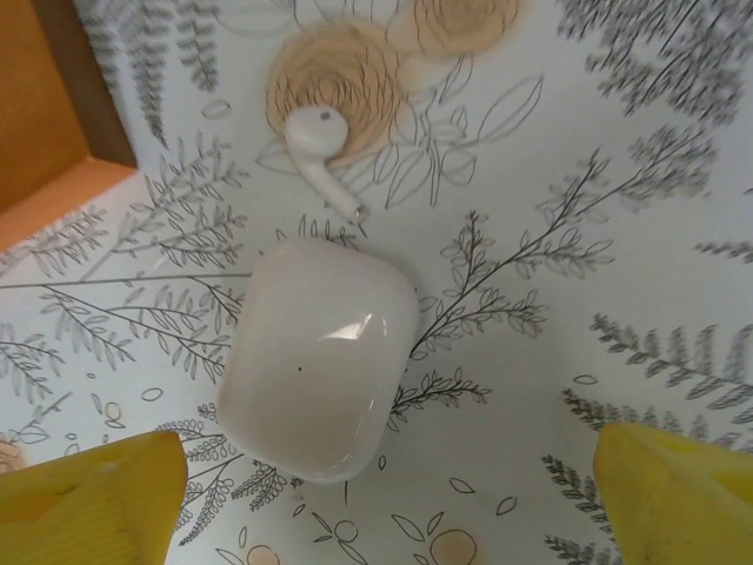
Question: What's the actual width across the white pebble-like charging case at (318, 360), in mm? A rough figure will do. Leave out the unit.
Answer: 43

Question: Need depth of the orange board at (47, 106) from the camera. (in mm) A rough figure will do. Leave out the unit.
Answer: 130

Question: How far does the camera sit from the short-stemmed white earbud at (315, 141), in mm? A rough figure will do. Leave out the unit.
Answer: 120

